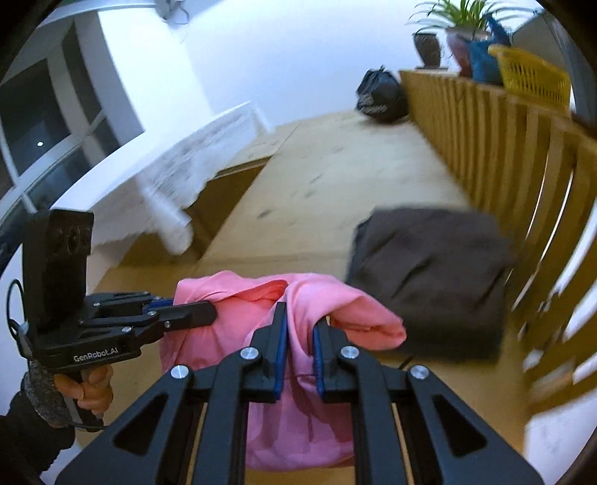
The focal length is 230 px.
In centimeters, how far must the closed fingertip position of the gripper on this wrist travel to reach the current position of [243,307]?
4.7

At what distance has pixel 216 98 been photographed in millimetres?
1414

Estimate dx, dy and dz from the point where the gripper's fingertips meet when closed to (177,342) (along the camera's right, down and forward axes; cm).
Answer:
(-9.7, 3.7, 2.6)

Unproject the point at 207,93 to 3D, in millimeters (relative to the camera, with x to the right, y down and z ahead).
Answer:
(-711, -1227, 1394)

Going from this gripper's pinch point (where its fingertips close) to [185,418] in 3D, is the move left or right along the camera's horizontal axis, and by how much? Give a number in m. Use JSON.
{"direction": "left", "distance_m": 0.034}

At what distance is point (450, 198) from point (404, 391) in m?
0.496

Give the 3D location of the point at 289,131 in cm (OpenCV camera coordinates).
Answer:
(-5.0, -71.6, 125.6)

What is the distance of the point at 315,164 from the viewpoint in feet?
2.491

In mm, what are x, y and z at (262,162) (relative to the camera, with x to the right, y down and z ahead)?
(-164, -406, 1001)

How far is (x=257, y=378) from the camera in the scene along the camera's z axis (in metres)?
0.067

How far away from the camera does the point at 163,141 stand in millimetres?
1090

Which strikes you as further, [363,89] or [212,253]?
[363,89]

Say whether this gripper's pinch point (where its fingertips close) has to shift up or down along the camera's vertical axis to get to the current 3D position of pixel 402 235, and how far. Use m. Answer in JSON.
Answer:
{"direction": "up", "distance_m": 0.057}

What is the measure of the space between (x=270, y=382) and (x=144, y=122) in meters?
1.450

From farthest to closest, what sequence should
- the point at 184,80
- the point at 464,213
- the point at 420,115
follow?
the point at 184,80
the point at 420,115
the point at 464,213

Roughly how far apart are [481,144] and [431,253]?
26.4cm

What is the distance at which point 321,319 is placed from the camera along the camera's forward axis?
0.096 meters

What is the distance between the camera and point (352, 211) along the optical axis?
500 millimetres

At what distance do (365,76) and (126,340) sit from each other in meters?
1.244

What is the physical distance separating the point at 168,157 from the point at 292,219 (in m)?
0.340

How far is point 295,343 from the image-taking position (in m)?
0.091

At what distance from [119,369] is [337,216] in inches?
24.96

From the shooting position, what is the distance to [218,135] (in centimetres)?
61.5

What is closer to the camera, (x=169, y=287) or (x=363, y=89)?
(x=169, y=287)

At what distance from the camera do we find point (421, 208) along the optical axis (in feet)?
0.997

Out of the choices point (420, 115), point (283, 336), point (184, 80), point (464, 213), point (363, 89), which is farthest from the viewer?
point (184, 80)

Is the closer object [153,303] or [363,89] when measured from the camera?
[153,303]
